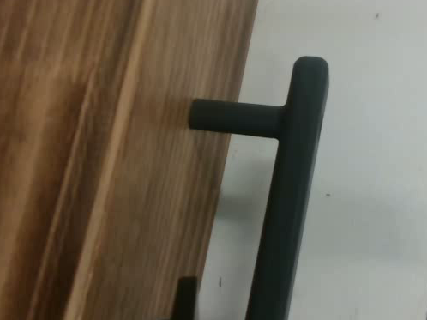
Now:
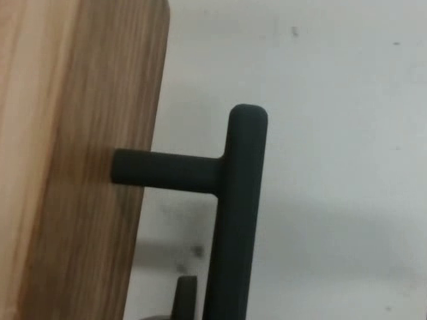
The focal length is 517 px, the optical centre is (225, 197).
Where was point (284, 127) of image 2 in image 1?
out of view
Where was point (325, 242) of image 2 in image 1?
out of view
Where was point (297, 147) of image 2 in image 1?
out of view
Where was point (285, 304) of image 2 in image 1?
out of view
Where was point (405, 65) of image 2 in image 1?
out of view
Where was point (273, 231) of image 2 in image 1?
out of view
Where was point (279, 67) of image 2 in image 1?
out of view
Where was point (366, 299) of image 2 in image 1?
out of view
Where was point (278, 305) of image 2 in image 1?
out of view
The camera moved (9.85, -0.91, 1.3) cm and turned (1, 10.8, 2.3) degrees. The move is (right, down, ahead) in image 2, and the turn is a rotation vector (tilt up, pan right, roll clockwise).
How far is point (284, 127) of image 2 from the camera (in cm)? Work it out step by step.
In image 1: out of view, so can't triangulate
Depth by eye ≈ 27.0 cm
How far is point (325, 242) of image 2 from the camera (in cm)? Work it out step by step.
In image 1: out of view, so can't triangulate
Depth by eye ≈ 25.5 cm
